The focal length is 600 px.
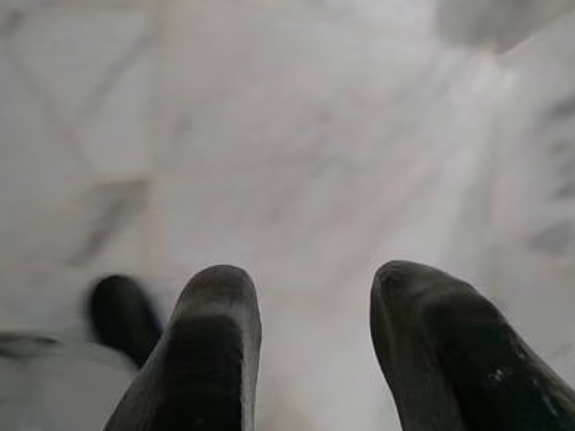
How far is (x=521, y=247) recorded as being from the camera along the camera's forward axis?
672 mm

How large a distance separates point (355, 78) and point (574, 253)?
312 mm

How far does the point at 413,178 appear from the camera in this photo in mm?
668

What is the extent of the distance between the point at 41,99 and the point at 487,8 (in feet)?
1.68

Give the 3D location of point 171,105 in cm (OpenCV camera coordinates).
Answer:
(-12.8, -11.9, 64.6)

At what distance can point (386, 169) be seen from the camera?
666 mm

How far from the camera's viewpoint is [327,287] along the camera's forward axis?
2.117 feet

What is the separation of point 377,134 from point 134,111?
0.27m

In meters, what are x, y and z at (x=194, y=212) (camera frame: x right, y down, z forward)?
(-0.102, -0.002, 0.638)

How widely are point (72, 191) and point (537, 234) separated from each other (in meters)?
0.51

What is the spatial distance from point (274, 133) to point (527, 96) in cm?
28.9

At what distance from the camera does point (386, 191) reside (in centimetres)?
66.3

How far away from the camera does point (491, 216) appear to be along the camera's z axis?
0.67 meters

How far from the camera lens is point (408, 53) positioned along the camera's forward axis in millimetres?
682

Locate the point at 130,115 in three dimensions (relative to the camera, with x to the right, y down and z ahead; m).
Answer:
(-0.172, -0.108, 0.641)

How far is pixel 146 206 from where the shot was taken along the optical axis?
2.077 feet

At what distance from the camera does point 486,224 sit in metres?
0.67

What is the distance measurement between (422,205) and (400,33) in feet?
0.64
